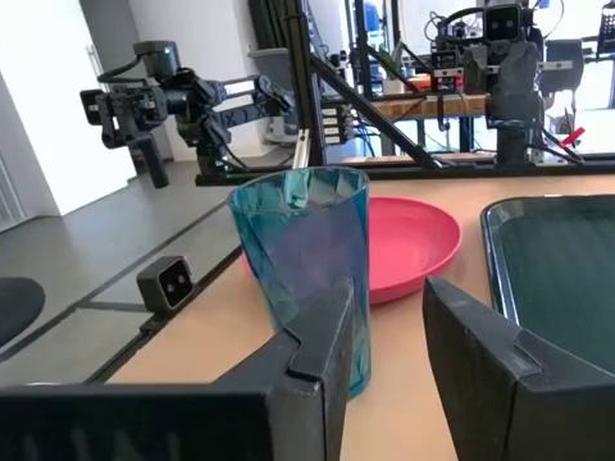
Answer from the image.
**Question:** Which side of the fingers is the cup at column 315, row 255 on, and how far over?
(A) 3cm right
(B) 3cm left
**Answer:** B

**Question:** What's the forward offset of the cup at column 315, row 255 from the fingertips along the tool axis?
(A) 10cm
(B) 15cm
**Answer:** A

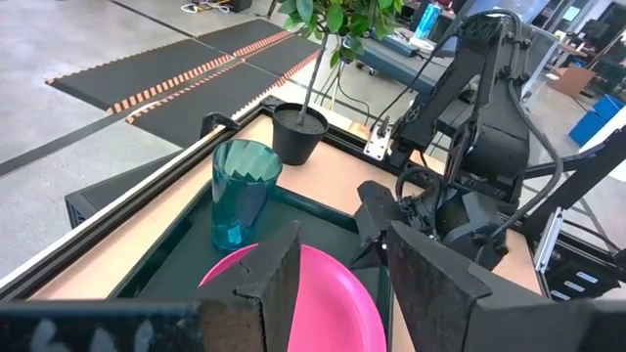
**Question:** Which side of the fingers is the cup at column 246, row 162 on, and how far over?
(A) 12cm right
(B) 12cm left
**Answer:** B

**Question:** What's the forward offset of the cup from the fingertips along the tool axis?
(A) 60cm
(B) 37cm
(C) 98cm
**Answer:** B

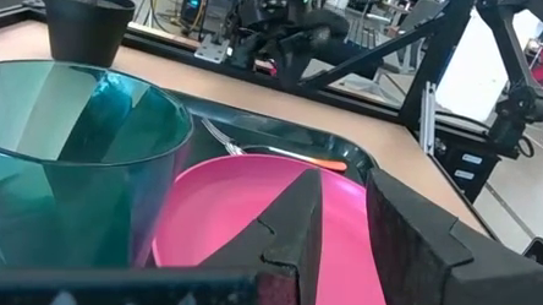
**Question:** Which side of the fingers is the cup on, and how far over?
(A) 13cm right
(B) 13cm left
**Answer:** B

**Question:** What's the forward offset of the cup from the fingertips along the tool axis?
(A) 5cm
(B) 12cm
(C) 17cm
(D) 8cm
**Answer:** D

